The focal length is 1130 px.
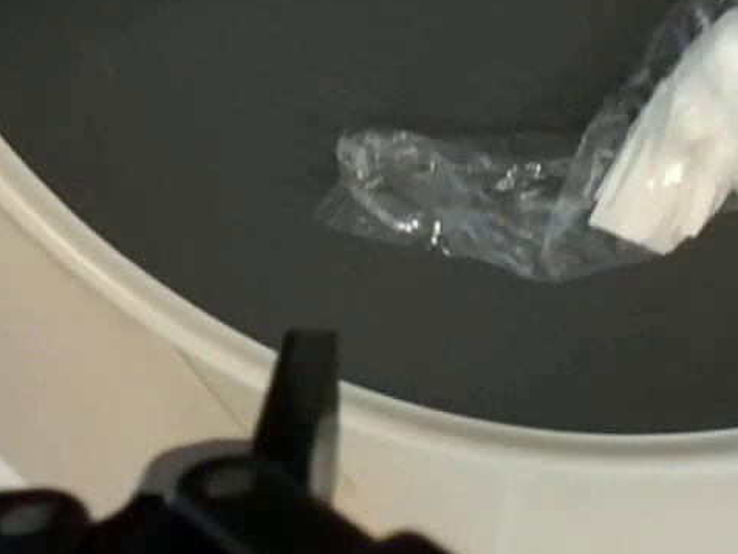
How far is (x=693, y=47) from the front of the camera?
0.322 meters

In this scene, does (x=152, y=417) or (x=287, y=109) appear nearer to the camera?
(x=287, y=109)

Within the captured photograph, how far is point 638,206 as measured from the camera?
352 millimetres

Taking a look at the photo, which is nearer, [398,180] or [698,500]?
[398,180]

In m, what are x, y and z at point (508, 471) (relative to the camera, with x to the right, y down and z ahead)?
(0.061, 0.085, 0.493)

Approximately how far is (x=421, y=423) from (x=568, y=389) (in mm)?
63

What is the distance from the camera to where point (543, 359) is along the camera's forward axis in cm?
43.0

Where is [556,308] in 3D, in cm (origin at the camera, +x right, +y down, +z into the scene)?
(6.8, 1.1, 40.9)

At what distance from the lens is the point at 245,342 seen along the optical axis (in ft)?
1.492

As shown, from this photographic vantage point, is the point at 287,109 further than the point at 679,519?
No

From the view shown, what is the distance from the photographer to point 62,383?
1.420 feet

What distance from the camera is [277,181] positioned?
1.313ft

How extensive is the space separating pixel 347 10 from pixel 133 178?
4.43 inches

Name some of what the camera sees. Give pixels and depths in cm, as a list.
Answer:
- round grey tray (126, 5): 36.4 cm

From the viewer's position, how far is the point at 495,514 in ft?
1.698

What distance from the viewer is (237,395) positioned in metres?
0.491

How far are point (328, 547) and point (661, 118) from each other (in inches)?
10.23

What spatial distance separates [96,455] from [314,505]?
34.2 centimetres
